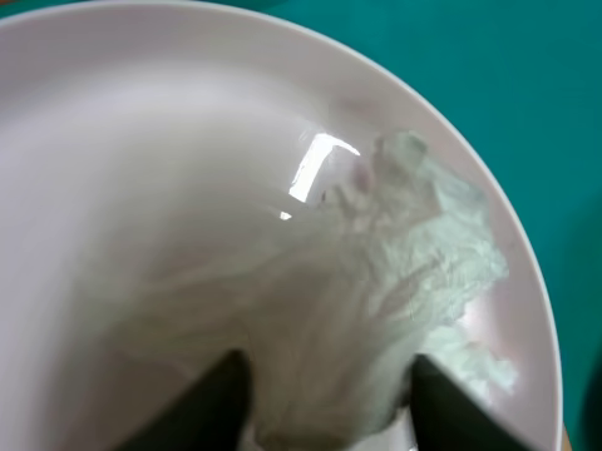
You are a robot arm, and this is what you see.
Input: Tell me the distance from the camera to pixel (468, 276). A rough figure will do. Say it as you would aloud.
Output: eighty-seven millimetres
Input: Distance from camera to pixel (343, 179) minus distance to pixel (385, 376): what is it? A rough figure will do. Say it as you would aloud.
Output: twenty millimetres
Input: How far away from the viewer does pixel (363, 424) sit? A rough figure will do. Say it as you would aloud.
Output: eighty-three millimetres
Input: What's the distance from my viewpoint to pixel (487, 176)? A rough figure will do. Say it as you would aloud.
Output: ninety-eight millimetres
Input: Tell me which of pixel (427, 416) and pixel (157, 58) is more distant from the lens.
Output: pixel (157, 58)
